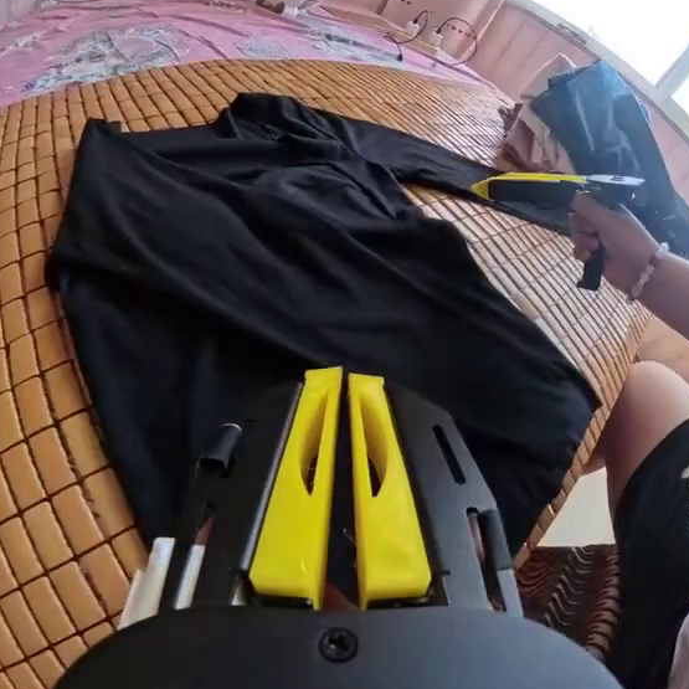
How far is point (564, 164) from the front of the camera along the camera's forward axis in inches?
22.52

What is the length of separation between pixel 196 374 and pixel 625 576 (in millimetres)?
464

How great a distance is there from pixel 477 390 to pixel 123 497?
276 millimetres

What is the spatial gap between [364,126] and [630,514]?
25.08 inches

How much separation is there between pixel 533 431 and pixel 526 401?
3.0cm

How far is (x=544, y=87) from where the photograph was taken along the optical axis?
51.4cm

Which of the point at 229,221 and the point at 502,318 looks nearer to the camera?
the point at 229,221

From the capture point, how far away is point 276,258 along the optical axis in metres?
0.277

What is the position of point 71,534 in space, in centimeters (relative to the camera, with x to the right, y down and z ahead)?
(-16.2, 10.7, 14.8)

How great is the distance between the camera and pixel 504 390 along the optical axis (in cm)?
29.6

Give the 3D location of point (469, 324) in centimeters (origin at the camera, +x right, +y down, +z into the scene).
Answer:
(12.1, -2.0, 32.5)

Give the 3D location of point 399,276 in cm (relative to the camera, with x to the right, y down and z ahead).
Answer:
(4.9, -6.2, 31.1)

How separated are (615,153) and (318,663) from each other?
0.826 meters

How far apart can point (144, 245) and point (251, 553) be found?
23.9 centimetres

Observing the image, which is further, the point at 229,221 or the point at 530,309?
the point at 530,309

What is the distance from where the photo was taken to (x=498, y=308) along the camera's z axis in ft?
1.150

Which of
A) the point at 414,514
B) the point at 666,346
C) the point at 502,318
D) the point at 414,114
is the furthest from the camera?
the point at 666,346

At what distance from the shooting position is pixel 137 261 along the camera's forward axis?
222 mm

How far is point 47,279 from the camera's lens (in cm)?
21.7

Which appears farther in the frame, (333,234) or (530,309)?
(530,309)

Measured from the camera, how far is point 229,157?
34.3 cm

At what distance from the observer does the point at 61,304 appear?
0.213 meters

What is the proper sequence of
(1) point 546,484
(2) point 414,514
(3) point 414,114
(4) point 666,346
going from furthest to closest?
(4) point 666,346, (3) point 414,114, (1) point 546,484, (2) point 414,514
